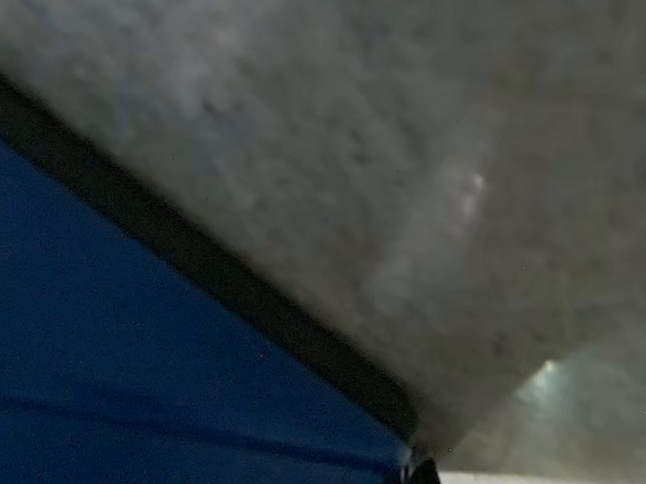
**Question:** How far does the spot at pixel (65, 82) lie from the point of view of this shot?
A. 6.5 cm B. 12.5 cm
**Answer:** A

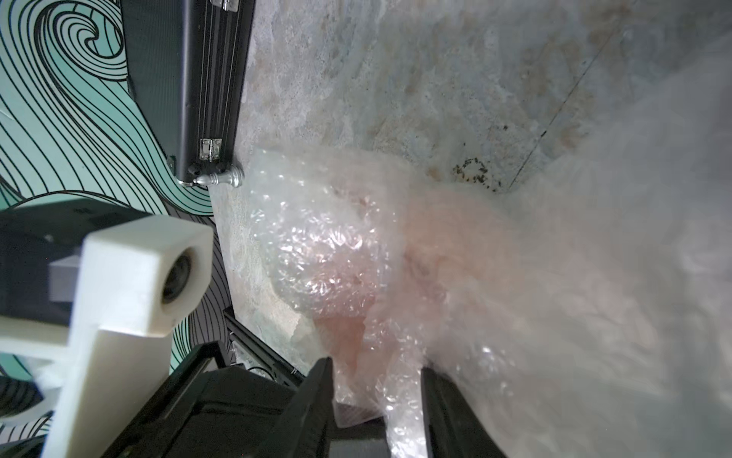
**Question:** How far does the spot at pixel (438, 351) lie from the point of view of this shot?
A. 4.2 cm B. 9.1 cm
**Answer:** B

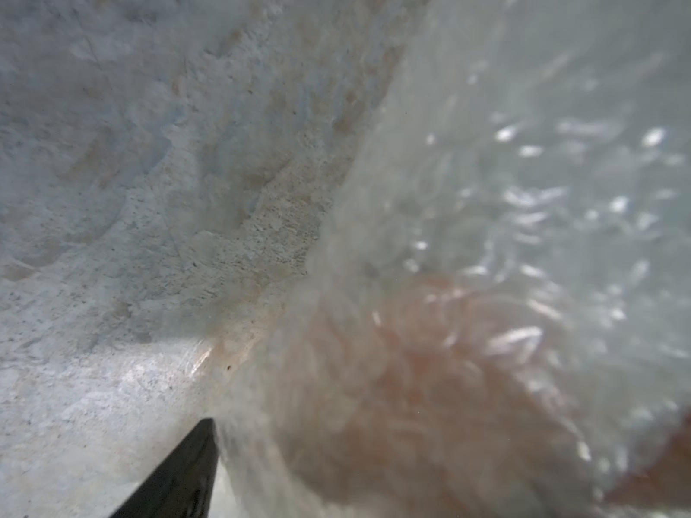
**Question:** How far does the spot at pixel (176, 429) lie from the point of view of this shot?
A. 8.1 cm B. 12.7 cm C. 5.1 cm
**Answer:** B

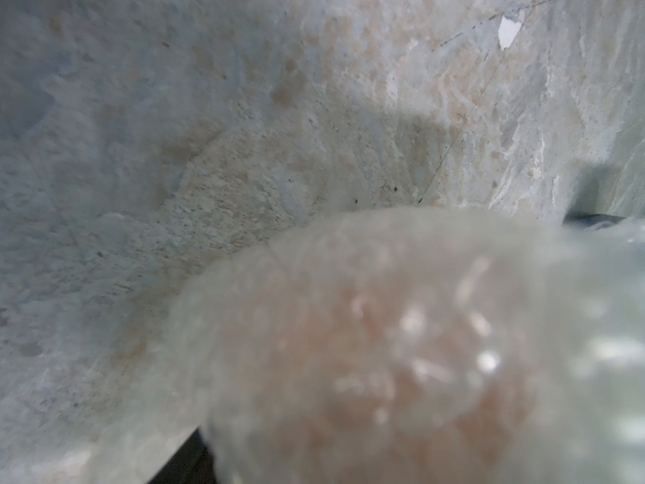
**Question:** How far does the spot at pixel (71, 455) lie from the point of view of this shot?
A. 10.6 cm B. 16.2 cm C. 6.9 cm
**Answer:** A

